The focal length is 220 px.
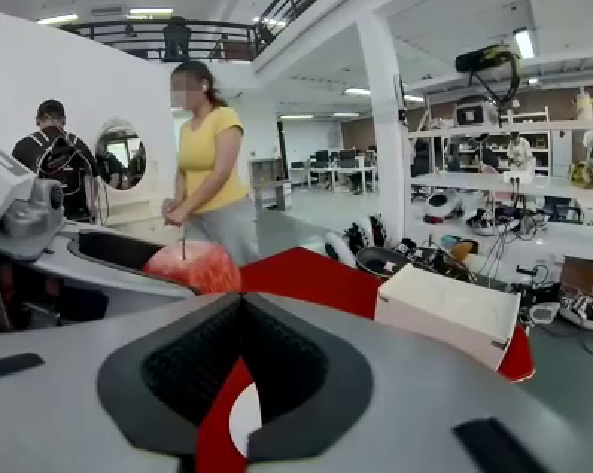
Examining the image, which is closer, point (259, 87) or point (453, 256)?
point (453, 256)

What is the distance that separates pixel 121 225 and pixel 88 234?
1.628 m

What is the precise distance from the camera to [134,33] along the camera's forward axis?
2.185 m

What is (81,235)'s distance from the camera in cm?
12.6

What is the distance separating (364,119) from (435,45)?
12.319ft

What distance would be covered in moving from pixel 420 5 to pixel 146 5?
22.128 feet

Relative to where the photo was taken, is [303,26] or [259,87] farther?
[259,87]

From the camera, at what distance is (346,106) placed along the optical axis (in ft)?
19.820

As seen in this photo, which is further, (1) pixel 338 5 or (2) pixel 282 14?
(2) pixel 282 14

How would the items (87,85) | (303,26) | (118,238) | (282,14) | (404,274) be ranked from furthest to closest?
1. (282,14)
2. (303,26)
3. (87,85)
4. (404,274)
5. (118,238)

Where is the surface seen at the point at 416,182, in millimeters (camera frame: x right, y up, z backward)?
(1144, 466, -2031)

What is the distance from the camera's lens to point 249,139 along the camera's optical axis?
15.661 feet

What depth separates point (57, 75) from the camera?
903 millimetres

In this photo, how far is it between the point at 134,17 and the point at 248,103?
14.283 feet

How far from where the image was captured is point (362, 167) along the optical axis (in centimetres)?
604.5

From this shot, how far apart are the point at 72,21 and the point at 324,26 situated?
6862 millimetres

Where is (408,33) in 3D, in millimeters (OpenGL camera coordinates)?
(1775, 2707, -2315)

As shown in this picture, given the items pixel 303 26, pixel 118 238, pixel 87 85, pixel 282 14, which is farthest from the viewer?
pixel 282 14

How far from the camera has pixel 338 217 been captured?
434.9 cm

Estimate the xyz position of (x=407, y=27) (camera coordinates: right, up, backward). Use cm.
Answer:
(167.2, 264.2, -215.5)

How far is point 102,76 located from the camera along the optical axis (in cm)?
115.6

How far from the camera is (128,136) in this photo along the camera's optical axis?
1.470 meters

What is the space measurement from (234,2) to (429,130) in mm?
5177
